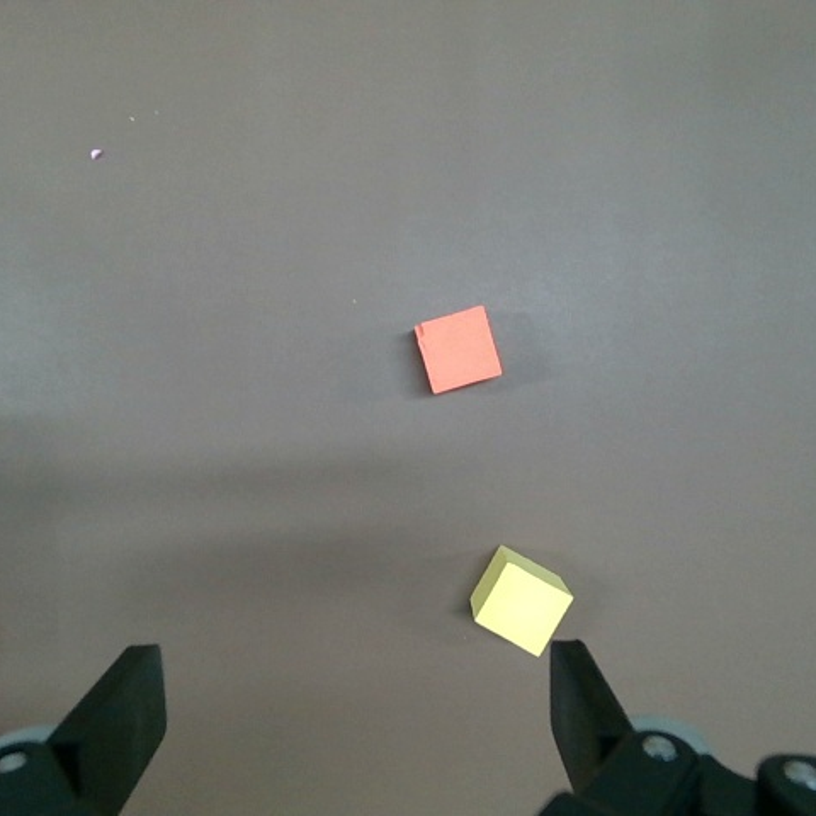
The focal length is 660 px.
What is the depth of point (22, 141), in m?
0.597
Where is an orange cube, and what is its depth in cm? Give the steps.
Position in the image: (456, 344)
Endpoints: (448, 315), (467, 383)
Size in pixels = √((467 - 448)² + (383 - 315)²) = 71 px
Real size ≈ 5.7 cm
Distance = focal length · real size / size in pixels = 660 · 5.7 / 71 = 53.0 cm
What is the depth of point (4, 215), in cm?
60.2
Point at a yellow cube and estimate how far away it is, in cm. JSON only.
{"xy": [521, 602], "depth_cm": 55.3}
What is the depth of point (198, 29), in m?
0.588
